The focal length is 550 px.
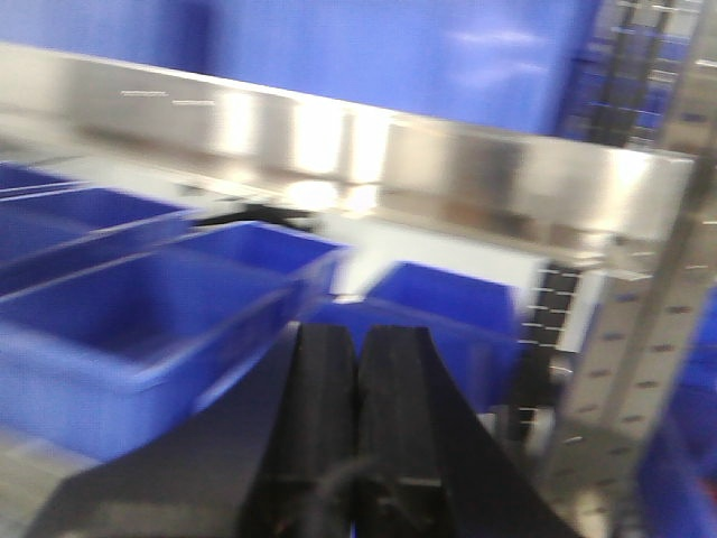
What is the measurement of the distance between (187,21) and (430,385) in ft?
2.357

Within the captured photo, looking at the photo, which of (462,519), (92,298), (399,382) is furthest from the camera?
(92,298)

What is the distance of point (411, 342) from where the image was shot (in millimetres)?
110

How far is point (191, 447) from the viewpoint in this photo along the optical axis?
70mm

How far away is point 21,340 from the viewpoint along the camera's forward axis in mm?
770

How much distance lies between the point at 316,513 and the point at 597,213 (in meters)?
0.486

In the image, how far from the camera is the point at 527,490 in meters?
0.070

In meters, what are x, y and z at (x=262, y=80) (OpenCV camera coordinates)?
(-0.092, -0.183, 0.616)

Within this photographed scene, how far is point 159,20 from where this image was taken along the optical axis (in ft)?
2.212

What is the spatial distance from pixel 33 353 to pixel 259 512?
826mm

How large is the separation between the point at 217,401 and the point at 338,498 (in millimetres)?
23

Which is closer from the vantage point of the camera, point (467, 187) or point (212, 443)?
point (212, 443)

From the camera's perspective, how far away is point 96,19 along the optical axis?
691mm

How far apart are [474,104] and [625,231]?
184 mm

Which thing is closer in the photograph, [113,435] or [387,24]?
[387,24]

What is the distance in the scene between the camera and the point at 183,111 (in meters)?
0.559

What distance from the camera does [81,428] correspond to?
2.598ft

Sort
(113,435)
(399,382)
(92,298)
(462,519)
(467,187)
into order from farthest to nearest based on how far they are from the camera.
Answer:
1. (92,298)
2. (113,435)
3. (467,187)
4. (399,382)
5. (462,519)

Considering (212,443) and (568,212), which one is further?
(568,212)

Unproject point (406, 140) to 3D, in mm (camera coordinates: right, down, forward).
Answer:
(54, -93, 493)

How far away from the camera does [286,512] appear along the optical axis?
0.073 meters

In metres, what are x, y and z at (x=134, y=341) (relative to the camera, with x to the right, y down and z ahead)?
(-0.432, 0.198, 1.140)

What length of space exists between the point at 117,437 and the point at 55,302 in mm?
328
